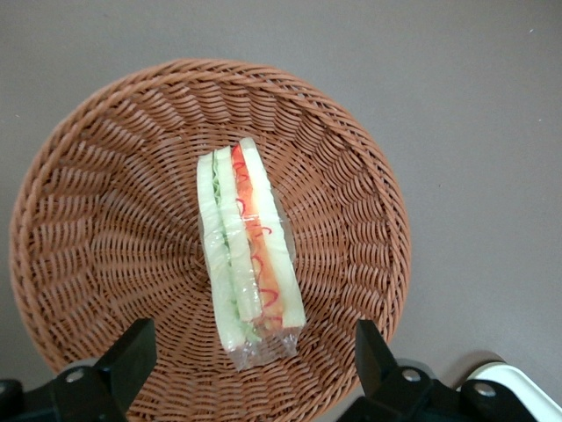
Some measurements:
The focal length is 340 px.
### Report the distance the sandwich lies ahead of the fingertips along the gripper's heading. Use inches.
1.9 inches

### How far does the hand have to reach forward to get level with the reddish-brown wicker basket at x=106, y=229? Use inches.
5.0 inches

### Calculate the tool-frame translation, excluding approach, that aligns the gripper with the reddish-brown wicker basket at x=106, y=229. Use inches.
left by 5.3 inches, up by 0.8 inches

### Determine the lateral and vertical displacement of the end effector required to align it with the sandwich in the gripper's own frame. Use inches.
left by 0.3 inches, up by 1.2 inches

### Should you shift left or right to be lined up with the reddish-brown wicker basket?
left

